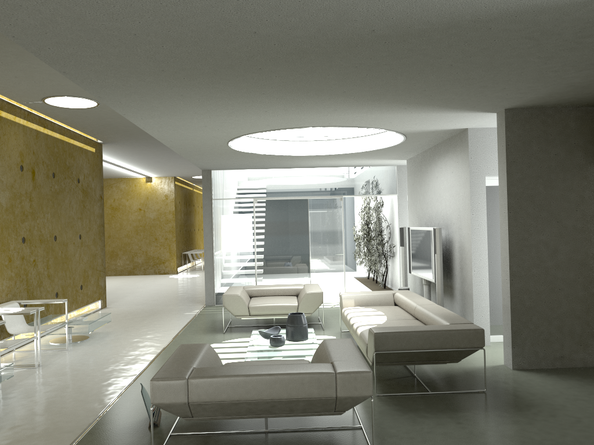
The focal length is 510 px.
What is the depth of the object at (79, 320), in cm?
724.1
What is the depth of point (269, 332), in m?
6.111
